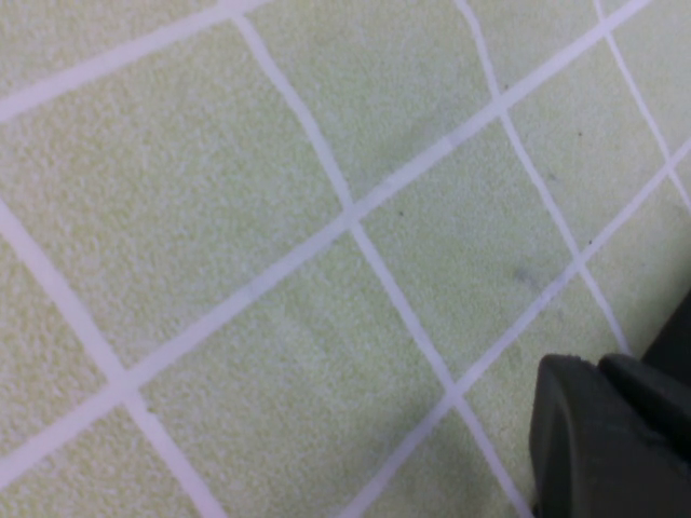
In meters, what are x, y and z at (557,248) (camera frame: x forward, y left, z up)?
(0.143, -0.047, 0.004)

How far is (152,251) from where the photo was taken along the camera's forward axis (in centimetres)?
9.7

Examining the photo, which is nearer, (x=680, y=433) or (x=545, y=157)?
(x=680, y=433)

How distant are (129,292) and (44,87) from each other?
31 mm

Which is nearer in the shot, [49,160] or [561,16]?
[49,160]

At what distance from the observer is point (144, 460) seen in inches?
3.69

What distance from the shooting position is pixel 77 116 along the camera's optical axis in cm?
9.4

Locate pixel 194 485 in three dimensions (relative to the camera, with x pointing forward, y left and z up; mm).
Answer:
(96, 22, -32)

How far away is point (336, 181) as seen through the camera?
114 mm

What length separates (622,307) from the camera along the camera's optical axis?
0.153 metres

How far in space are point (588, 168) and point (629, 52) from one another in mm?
38

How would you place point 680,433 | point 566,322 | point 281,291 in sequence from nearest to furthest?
point 680,433 → point 281,291 → point 566,322

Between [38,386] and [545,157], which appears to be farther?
[545,157]

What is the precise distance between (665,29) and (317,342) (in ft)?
0.450

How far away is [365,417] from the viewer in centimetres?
11.2

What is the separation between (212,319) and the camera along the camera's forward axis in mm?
100

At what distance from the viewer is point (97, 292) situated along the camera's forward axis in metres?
0.093

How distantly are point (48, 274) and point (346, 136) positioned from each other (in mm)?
54

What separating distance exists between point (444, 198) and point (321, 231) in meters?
0.029

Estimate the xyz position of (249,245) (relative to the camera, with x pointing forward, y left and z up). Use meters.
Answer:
(0.105, 0.015, 0.004)

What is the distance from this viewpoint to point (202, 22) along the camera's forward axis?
0.106 metres

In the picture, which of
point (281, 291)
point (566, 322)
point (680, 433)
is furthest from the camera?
point (566, 322)

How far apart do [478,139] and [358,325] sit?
0.049 metres
